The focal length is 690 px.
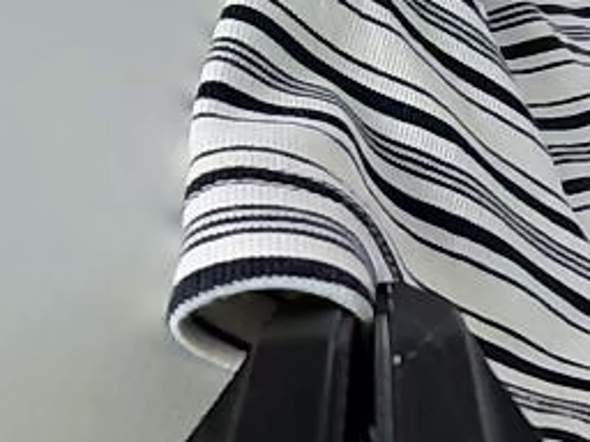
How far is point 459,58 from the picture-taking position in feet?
0.512

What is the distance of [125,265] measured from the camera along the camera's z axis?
98 mm

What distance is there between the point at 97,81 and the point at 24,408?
5.1cm

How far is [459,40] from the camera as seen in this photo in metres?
0.160

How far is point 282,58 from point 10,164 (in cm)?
5.1

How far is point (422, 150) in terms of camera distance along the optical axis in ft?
0.441

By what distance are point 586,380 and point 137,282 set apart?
0.273ft

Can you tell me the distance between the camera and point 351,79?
13.6cm

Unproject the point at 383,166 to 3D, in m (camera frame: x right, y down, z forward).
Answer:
(0.016, -0.010, 0.128)

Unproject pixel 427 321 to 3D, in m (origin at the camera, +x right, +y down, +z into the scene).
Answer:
(0.015, 0.011, 0.076)

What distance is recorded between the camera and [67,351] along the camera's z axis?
0.295ft

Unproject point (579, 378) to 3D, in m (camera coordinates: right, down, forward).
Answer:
(0.053, 0.030, 0.124)

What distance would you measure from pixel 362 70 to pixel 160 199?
5.4cm

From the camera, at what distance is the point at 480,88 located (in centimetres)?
15.4

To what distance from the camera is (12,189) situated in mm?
98

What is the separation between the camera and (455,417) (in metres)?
0.063

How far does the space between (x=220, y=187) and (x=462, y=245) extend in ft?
0.160
